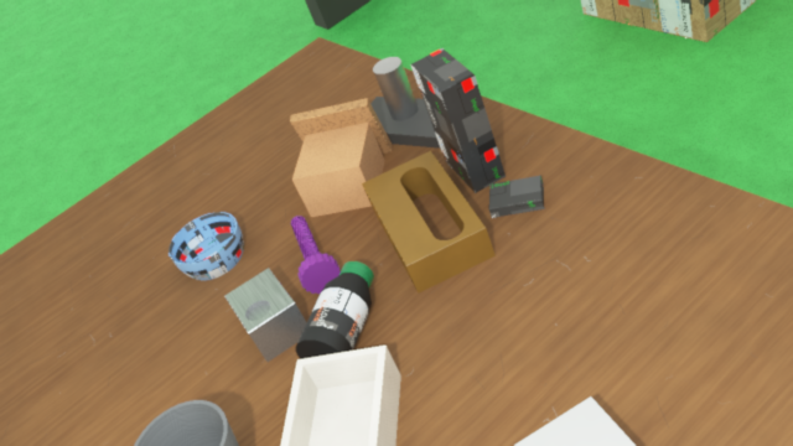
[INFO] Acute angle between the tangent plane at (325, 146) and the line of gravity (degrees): 90°
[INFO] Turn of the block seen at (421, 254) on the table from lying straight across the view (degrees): 71°
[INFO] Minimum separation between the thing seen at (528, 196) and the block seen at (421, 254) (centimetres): 1.8 cm
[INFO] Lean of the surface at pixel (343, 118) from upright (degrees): 13°
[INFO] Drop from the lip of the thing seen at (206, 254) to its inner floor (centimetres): 2.5 cm
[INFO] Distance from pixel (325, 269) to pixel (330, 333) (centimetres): 10.1 cm
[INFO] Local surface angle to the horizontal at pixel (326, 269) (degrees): 90°
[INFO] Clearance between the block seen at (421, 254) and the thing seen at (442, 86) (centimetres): 1.5 cm
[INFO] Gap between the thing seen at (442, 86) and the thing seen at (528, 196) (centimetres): 1.2 cm
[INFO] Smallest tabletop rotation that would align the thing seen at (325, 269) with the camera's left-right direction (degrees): 71°
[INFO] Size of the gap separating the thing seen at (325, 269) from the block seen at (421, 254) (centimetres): 5.5 cm
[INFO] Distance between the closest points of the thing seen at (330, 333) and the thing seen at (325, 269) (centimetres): 1.3 cm
